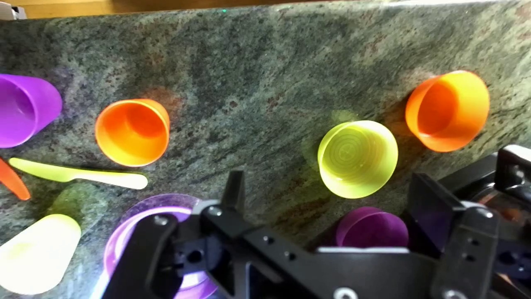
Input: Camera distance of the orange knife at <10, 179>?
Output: 41.0 cm
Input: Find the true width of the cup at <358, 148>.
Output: 11.7 cm
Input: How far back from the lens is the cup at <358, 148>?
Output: 48.6 cm
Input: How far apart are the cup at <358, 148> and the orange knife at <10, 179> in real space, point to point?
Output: 49.9 cm
